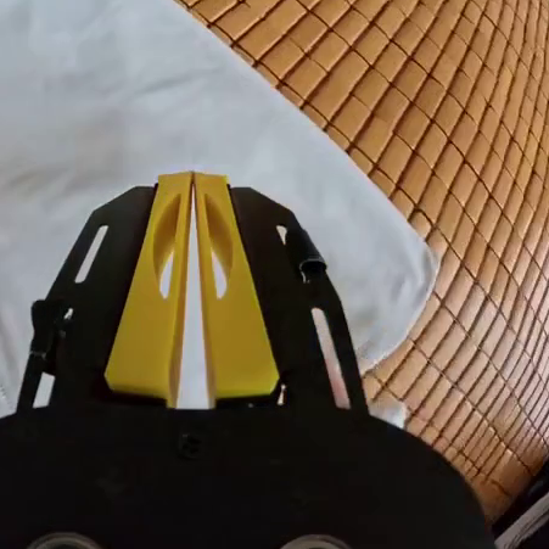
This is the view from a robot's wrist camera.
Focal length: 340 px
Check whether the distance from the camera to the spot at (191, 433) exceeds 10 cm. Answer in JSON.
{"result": false}

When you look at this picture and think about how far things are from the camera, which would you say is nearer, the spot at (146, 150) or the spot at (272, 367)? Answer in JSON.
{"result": "spot at (272, 367)"}

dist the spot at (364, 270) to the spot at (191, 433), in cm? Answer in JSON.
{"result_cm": 21.9}

